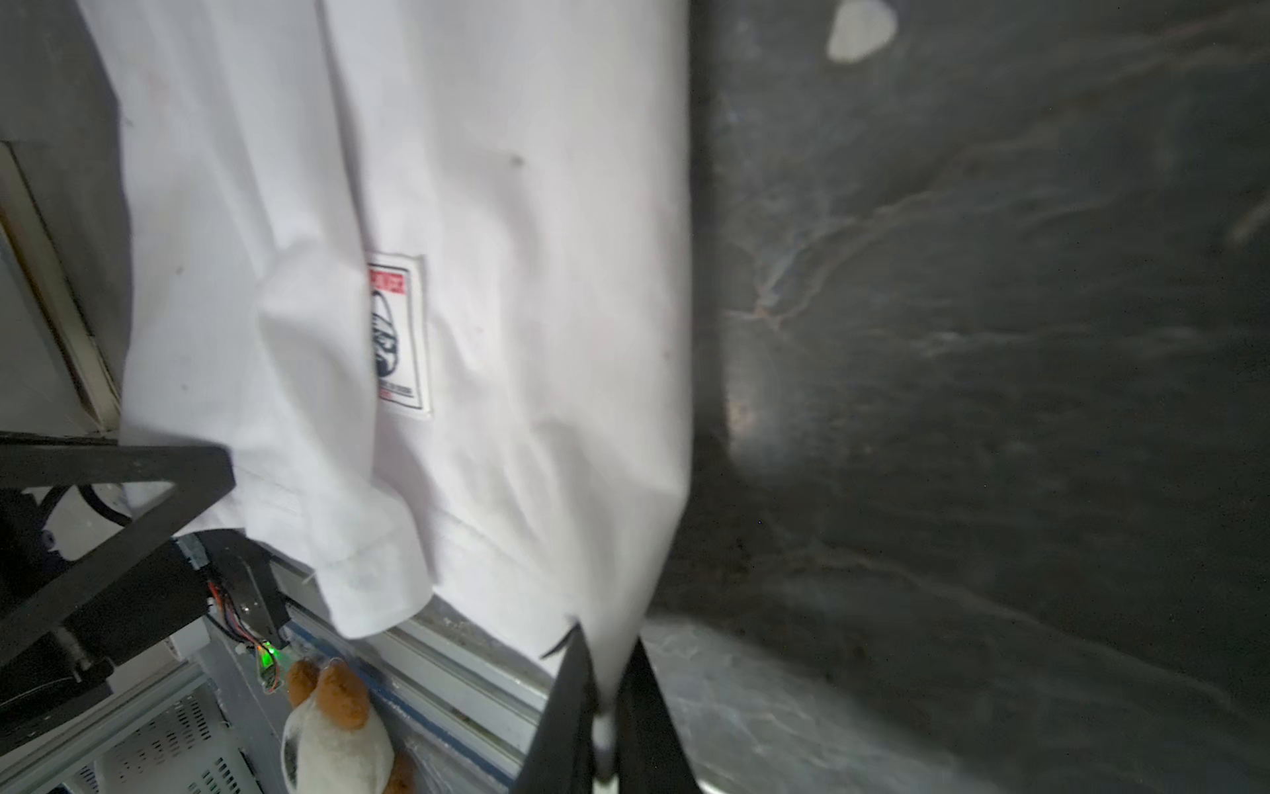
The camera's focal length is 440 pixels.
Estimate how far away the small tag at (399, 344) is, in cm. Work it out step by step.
Actual span ≈ 3.5 cm
Edges: (394, 256), (403, 409)
Span in the image = sqrt((403 - 394)^2 + (409 - 256)^2) = 153 px
Distance from the camera = focal length * actual span / span in the image = 440 * 3.5 / 153 = 10.1 cm
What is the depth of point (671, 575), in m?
0.104
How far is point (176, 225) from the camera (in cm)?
13.5
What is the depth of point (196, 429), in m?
0.156
